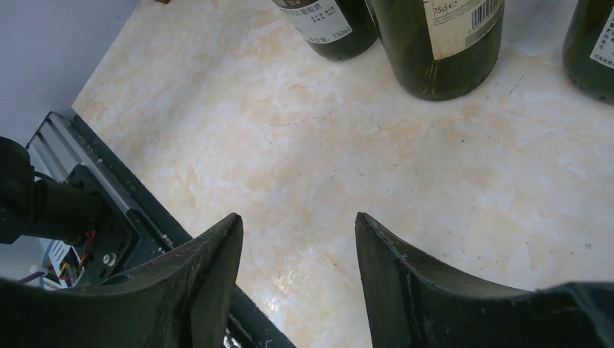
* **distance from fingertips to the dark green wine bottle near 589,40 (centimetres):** 17
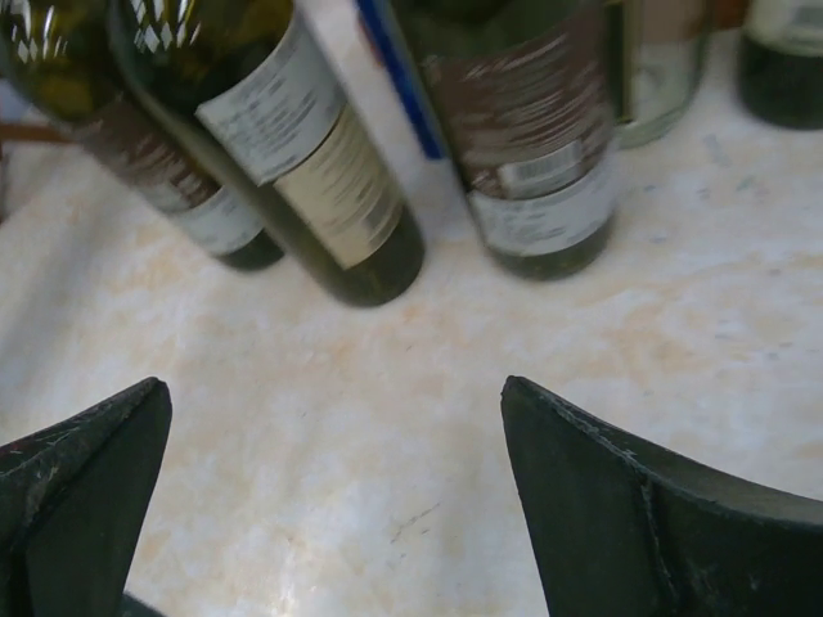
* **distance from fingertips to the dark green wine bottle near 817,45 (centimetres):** 27
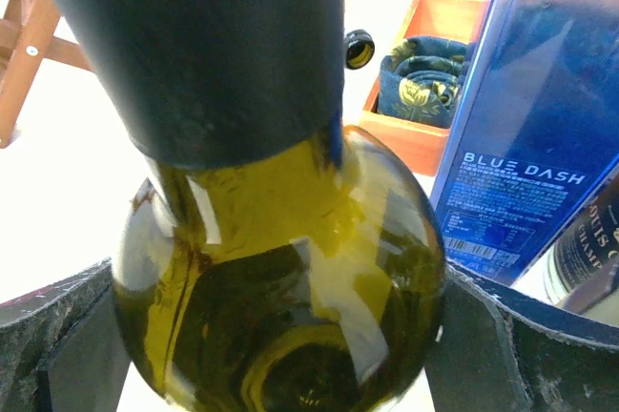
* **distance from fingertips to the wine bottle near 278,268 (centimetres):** 7
